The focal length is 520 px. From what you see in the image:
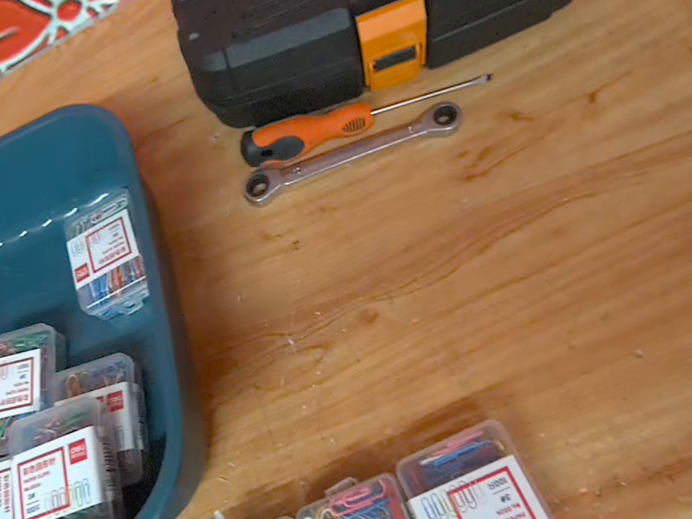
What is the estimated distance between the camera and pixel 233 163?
35.3cm

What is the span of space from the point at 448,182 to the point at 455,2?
89mm

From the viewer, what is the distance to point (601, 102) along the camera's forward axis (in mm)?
328

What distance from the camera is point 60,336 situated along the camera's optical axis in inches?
11.92

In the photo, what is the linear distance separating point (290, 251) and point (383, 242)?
0.184 ft

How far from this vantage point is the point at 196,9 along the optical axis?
0.320 meters

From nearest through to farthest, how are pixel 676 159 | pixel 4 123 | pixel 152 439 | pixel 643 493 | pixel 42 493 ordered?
1. pixel 42 493
2. pixel 643 493
3. pixel 152 439
4. pixel 676 159
5. pixel 4 123

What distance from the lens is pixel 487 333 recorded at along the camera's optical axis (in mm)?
285

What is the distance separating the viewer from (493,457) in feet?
0.791

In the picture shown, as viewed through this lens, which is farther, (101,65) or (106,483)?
(101,65)

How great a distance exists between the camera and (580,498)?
0.250 m

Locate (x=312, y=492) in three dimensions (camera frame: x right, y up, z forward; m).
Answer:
(-0.019, -0.114, 0.263)

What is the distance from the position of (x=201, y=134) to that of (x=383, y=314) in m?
0.184

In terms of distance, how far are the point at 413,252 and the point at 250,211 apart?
0.108 m

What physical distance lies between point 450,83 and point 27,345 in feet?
1.011

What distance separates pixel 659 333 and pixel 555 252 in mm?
57

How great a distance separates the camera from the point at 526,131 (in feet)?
1.077

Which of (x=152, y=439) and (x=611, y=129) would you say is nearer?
(x=152, y=439)

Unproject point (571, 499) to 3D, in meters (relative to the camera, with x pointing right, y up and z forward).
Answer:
(0.098, -0.102, 0.250)

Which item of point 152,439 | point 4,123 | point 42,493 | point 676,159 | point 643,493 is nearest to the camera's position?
point 42,493

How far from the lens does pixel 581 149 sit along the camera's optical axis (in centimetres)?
31.8

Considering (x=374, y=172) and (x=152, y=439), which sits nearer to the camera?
(x=152, y=439)

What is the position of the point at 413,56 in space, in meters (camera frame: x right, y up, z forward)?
(0.036, 0.111, 0.328)
